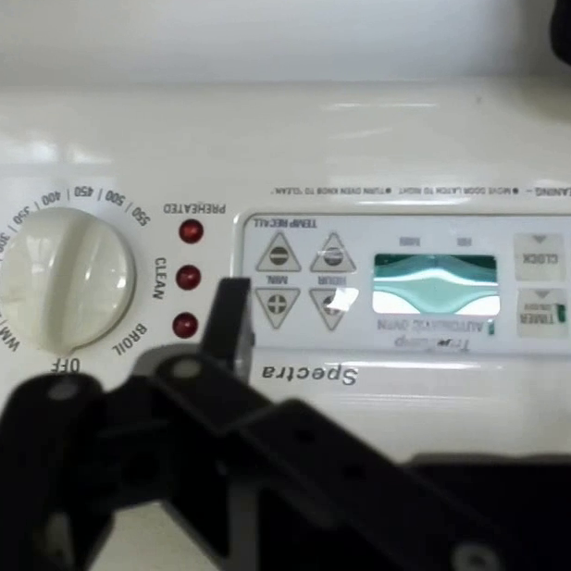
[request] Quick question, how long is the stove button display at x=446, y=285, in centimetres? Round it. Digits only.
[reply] 4
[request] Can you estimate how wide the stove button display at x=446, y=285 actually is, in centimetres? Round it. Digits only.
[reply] 2
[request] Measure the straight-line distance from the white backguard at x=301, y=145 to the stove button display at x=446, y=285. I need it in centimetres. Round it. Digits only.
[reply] 8
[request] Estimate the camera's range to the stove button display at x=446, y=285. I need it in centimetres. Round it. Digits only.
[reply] 25
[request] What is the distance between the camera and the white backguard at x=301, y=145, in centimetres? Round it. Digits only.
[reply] 26
